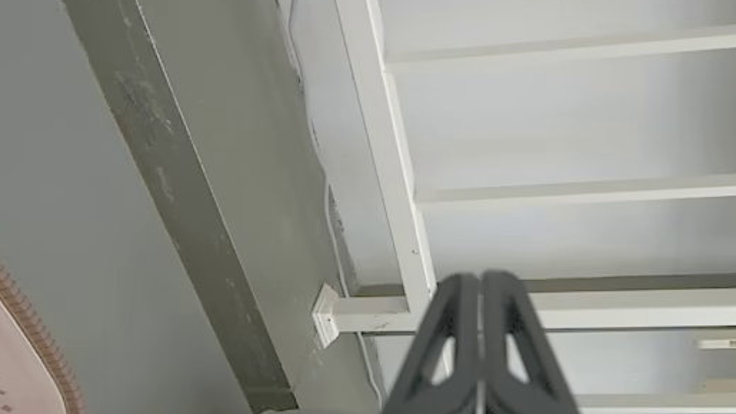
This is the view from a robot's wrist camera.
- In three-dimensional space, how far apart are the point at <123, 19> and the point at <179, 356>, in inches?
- About 14.6 in
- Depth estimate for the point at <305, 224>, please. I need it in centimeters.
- About 101.2 cm
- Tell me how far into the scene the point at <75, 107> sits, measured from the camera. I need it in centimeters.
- About 69.3 cm
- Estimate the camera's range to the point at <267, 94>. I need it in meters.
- About 0.926 m
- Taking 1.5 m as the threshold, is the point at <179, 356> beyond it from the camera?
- Nope
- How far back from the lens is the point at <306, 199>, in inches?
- About 40.5 in
